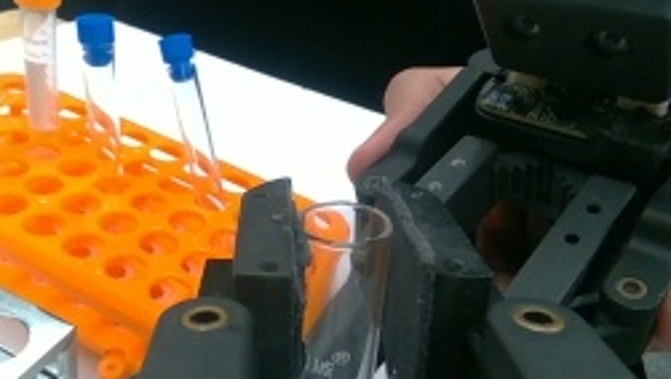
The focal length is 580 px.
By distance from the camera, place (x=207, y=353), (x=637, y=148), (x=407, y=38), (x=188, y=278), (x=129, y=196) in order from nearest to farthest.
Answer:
(x=207, y=353) < (x=637, y=148) < (x=188, y=278) < (x=129, y=196) < (x=407, y=38)

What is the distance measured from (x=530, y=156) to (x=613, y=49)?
3.1 centimetres

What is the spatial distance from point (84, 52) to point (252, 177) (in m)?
0.108

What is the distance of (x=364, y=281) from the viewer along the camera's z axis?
0.093 m

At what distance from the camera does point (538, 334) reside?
0.072 metres

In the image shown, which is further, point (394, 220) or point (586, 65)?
point (586, 65)

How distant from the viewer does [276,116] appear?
1.621 ft

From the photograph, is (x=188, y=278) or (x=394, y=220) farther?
(x=188, y=278)

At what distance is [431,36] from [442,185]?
3.225 ft

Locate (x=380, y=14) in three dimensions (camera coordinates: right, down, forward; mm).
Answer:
(80, -322, 1106)

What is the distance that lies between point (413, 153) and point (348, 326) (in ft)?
0.247

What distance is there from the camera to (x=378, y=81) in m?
1.156

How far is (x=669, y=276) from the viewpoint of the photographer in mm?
117

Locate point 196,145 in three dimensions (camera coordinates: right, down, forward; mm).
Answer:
(-70, -22, 285)

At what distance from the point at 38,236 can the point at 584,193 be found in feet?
0.672

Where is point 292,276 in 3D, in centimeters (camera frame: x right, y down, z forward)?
(-0.6, 1.2, 8.1)

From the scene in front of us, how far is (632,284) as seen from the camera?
0.117 metres

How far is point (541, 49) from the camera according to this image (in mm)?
150

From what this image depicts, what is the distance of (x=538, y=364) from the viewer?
0.066 metres

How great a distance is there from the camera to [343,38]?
115.5 cm

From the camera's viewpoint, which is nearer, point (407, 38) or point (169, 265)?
point (169, 265)

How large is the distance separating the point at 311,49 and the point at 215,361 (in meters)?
1.168

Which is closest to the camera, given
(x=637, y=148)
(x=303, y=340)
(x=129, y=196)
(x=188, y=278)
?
(x=303, y=340)
